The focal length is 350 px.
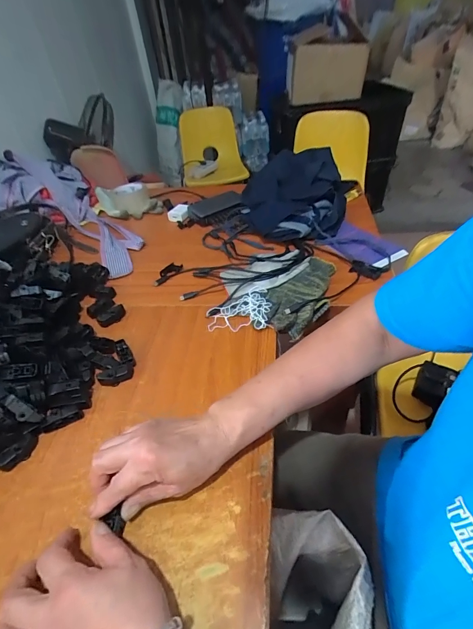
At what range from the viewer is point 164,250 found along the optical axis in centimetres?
71.3

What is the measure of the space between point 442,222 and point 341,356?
7.384 ft

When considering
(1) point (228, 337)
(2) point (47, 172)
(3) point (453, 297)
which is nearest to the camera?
(3) point (453, 297)

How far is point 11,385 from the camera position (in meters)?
0.434

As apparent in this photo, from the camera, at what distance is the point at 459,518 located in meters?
0.238

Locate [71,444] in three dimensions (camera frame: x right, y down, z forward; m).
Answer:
(-0.196, 0.154, 0.410)

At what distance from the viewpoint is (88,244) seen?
0.763 m

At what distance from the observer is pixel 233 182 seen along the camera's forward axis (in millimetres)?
2045

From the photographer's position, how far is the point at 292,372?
382mm

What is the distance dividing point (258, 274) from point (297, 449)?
0.919ft

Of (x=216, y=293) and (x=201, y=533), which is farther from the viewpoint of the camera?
(x=216, y=293)

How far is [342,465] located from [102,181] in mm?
1710

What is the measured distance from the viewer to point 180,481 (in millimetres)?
326

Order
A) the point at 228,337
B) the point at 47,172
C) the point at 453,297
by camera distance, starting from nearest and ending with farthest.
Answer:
the point at 453,297 < the point at 228,337 < the point at 47,172

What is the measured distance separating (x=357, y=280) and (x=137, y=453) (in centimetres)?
45.3

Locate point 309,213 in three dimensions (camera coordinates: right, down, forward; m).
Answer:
(0.149, -0.207, 0.712)

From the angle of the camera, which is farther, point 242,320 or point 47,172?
point 47,172

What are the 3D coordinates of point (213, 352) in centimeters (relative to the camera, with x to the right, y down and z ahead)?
(-3.4, 5.6, 50.7)

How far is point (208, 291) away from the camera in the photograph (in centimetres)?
60.0

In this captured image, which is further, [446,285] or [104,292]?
[104,292]

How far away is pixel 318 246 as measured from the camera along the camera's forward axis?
69.4 centimetres

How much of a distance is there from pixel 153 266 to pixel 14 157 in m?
0.534

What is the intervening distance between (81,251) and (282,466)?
0.591m
